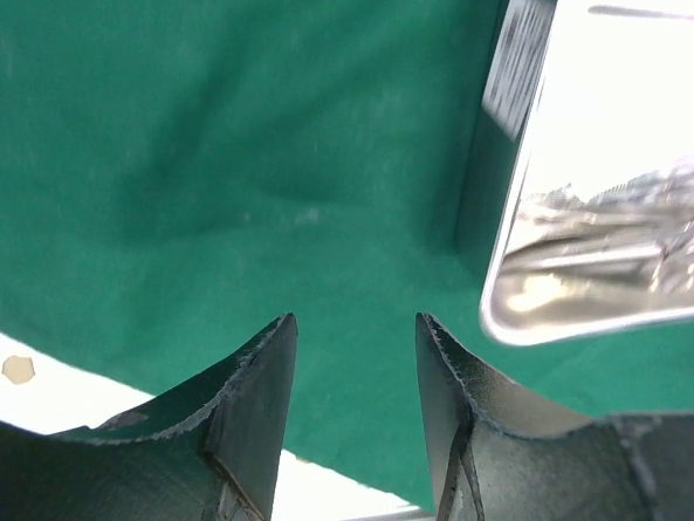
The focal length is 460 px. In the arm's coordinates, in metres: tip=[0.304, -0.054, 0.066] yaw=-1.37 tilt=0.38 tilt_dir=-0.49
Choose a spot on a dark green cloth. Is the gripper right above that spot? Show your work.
Dark green cloth: at (235, 137)
Spot straight below the gripper: (330, 238)
Gap right in the image ≈ -0.031 m
Gap up in the image ≈ 0.046 m
Image right, in the arm's axes = (cos(yaw), sin(yaw)) = (cos(-1.37), sin(-1.37)) = (0.199, -0.980)
Image up, in the arm's axes = (-sin(yaw), cos(yaw)) = (0.980, 0.199)
Move = gap right × image right + gap up × image up = -0.031 × (0.199, -0.980) + 0.046 × (0.980, 0.199) = (0.039, 0.040) m
Target = tip + move = (0.304, -0.054) + (0.039, 0.040) = (0.343, -0.014) m
Length of the move = √(0.039² + 0.040²) = 0.056 m
Lined up (within 0.02 m)? 0.056 ≥ 0.02, so no
